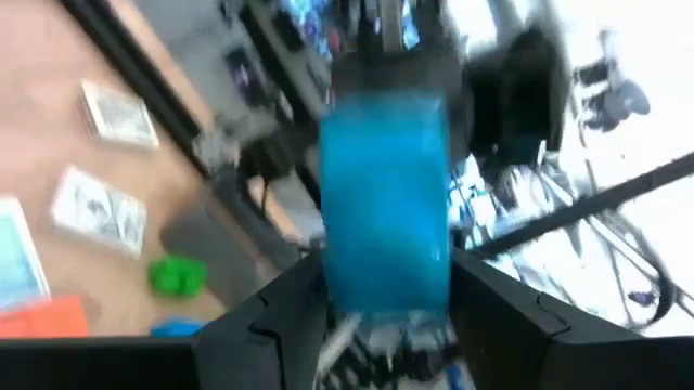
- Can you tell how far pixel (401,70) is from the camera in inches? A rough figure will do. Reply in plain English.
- 6 inches, roughly.
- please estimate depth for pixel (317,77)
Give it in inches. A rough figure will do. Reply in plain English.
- 43 inches, roughly.
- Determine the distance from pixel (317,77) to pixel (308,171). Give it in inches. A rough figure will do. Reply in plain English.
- They're about 13 inches apart.
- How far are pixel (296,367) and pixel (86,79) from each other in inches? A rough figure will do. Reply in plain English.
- 21 inches or so.
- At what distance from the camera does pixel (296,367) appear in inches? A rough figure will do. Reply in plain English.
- Approximately 3 inches.
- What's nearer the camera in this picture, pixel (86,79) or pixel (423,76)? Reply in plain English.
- Pixel (423,76), I think.
